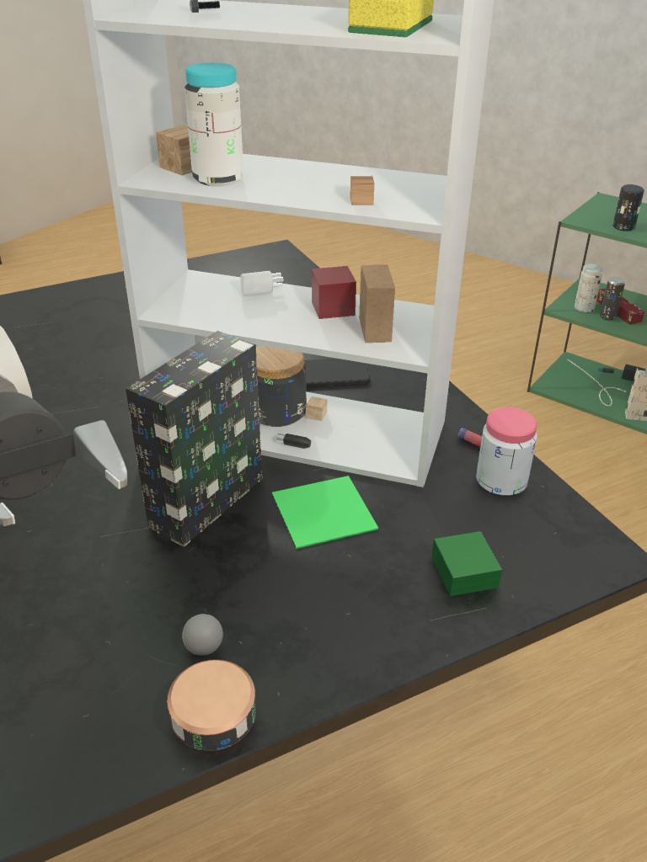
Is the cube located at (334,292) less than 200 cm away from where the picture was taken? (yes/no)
yes
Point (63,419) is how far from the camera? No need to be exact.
122 cm
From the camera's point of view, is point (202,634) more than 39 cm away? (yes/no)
yes
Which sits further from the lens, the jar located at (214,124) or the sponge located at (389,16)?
the jar
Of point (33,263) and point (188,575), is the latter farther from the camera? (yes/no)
no
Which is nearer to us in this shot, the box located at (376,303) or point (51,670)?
point (51,670)
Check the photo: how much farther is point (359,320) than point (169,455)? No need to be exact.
16 cm
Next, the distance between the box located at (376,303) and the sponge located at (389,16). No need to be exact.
32 cm
